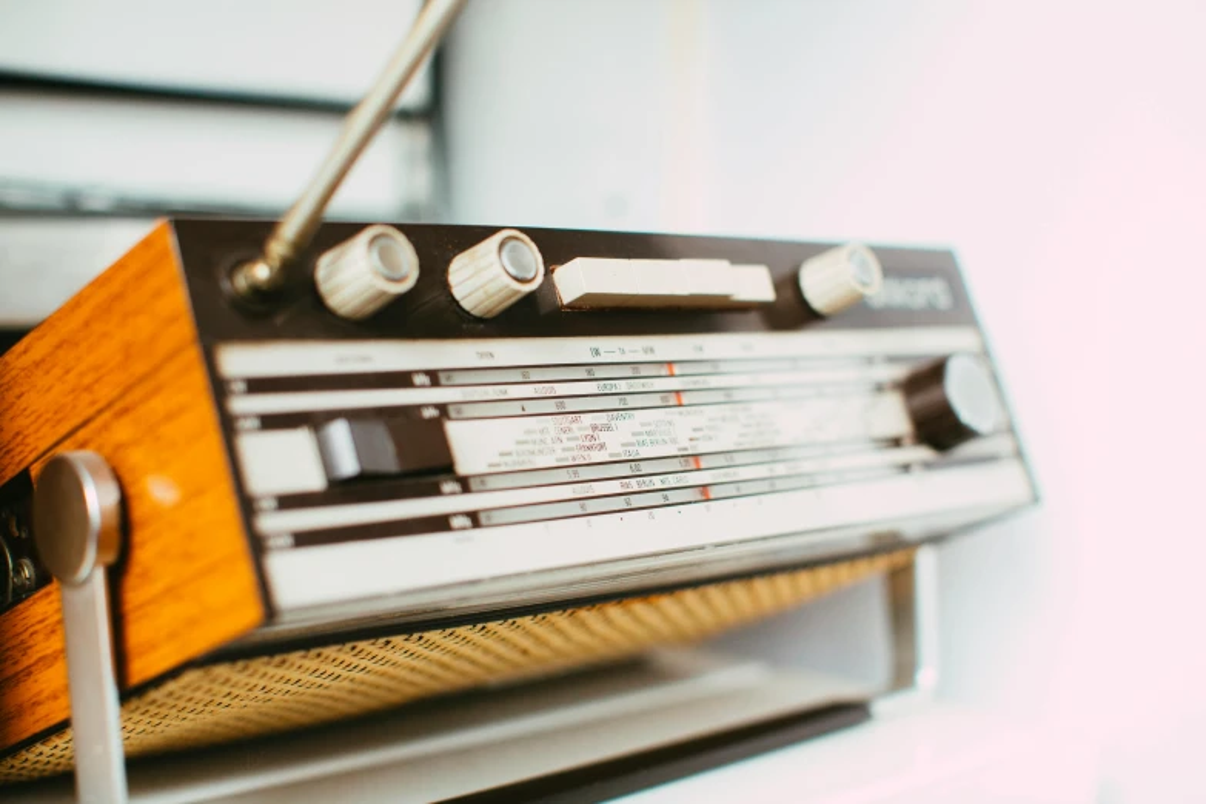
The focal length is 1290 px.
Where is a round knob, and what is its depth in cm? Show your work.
Position in the image: (77, 515)
Opposite edges: (76, 582), (79, 452)
Span in the image = sqrt((79 - 76)^2 + (582 - 452)^2) = 130 px
Physical span: about 3.2 cm
Depth = focal length * physical span / span in the image = 1290 * 3.2 / 130 = 31.8 cm
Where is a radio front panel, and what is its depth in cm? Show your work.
Position in the image: (584, 424)
Opposite edges: (227, 430), (1003, 405)
Span in the image = sqrt((1003 - 227)^2 + (430 - 405)^2) = 776 px
Physical span: about 21.3 cm
Depth = focal length * physical span / span in the image = 1290 * 21.3 / 776 = 35.4 cm
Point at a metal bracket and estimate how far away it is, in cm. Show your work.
Position in the image: (914, 626)
Opposite edges: (912, 696), (920, 547)
Span in the image = sqrt((920 - 912)^2 + (696 - 547)^2) = 149 px
Physical span: about 5.9 cm
Depth = focal length * physical span / span in the image = 1290 * 5.9 / 149 = 51.1 cm
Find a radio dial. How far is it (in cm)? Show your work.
Position in the image: (954, 401)
Opposite edges: (907, 407), (1000, 396)
Span in the image = sqrt((1000 - 907)^2 + (407 - 396)^2) = 94 px
Physical span: about 3.1 cm
Depth = focal length * physical span / span in the image = 1290 * 3.1 / 94 = 42.5 cm
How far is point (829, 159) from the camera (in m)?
0.611
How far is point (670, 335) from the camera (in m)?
0.383
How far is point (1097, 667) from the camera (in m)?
0.487
